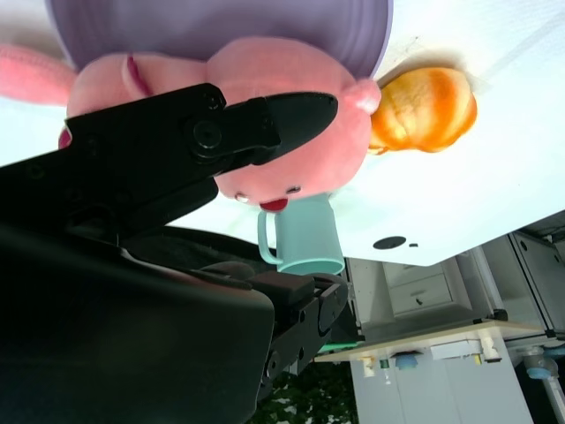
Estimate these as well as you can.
<question>what is distance of pixel (486, 185) to the camera</question>
<answer>17.9 inches</answer>
<question>Camera-wise, pixel (425, 399) or pixel (338, 74), which is closer?</question>
<answer>pixel (338, 74)</answer>
<question>how far pixel (338, 74) from pixel (199, 397)</question>
<answer>7.0 inches</answer>
<question>How far away from the viewer does pixel (298, 271) sit?</question>
<answer>16.0 inches</answer>
<question>Say the depth of pixel (199, 397).</question>
<answer>2.8 inches</answer>
<question>Work out which of pixel (38, 176) and pixel (184, 236) is closer to the camera.</question>
<answer>pixel (38, 176)</answer>
